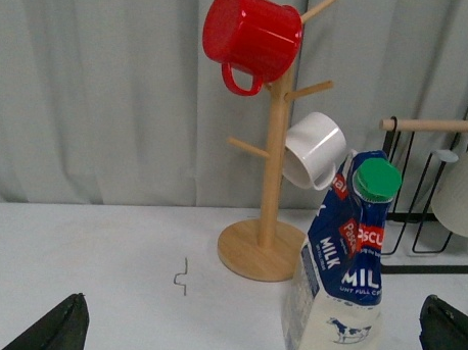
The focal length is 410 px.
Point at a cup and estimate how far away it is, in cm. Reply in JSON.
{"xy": [251, 33], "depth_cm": 35.0}
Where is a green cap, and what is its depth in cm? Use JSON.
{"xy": [378, 180], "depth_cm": 28.4}
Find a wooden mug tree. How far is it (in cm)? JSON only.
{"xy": [261, 249], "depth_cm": 52.5}
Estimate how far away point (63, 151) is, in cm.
57.9
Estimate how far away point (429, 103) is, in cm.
51.1
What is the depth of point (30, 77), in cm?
50.1
